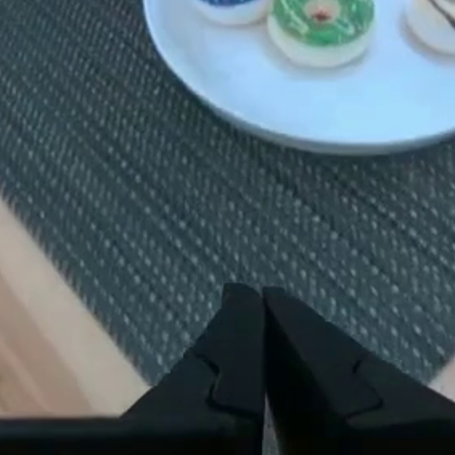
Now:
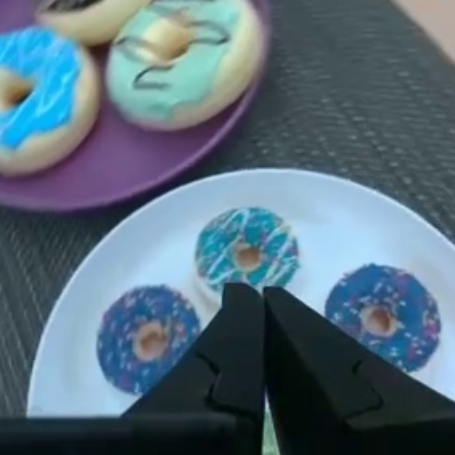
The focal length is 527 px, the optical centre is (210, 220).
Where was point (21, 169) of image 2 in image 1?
out of view
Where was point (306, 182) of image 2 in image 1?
out of view
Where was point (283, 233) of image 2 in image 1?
out of view
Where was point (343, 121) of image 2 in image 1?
out of view
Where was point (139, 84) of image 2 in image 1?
out of view
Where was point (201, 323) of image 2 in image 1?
out of view
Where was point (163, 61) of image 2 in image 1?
out of view
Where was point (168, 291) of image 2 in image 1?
out of view
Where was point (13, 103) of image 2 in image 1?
out of view
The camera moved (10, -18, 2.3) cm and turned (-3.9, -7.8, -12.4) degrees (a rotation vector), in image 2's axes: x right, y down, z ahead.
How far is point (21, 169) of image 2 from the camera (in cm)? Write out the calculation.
In image 1: out of view, so can't triangulate
Estimated depth: about 26.3 cm
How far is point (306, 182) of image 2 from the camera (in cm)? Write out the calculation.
In image 1: out of view, so can't triangulate
Estimated depth: about 23.8 cm
